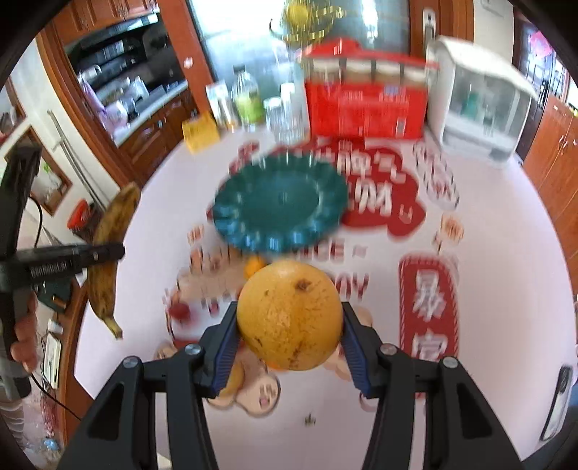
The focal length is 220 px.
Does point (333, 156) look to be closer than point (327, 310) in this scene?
No

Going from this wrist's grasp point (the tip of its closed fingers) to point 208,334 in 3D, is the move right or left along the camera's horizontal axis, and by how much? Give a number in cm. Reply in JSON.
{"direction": "left", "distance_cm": 3.7}

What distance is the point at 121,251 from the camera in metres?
0.173

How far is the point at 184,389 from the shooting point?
5.4 cm

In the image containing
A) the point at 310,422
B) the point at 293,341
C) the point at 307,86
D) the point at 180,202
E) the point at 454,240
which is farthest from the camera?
the point at 180,202

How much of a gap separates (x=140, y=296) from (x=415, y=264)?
0.478 metres

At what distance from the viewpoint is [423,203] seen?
0.349m

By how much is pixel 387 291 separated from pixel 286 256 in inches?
6.26

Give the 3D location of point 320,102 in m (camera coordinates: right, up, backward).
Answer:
(0.067, 0.316, -0.399)

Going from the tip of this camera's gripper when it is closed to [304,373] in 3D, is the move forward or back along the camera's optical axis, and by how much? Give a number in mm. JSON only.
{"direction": "forward", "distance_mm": 117}

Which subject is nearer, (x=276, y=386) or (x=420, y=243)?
(x=276, y=386)

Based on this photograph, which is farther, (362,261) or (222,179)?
(222,179)

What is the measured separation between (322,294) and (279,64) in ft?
2.240

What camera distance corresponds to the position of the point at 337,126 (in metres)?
0.445

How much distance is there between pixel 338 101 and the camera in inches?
15.23

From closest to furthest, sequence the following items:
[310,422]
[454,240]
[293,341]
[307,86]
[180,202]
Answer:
[293,341], [310,422], [454,240], [307,86], [180,202]

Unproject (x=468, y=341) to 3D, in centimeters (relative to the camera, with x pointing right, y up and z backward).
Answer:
(25.6, -13.2, -21.7)

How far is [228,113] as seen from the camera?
54.9 centimetres

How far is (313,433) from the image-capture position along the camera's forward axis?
201 mm

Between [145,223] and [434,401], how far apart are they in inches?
22.28

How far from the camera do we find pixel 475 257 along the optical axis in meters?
0.277

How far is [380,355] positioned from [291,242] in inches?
10.19

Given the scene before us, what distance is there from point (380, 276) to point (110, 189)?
1615mm

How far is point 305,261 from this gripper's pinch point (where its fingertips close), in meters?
0.200

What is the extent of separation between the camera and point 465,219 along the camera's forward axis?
0.315 metres

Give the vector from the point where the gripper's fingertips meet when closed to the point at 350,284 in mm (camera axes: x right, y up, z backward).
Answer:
(83, -13, -168)

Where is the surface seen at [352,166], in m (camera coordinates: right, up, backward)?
(0.128, 0.170, -0.421)
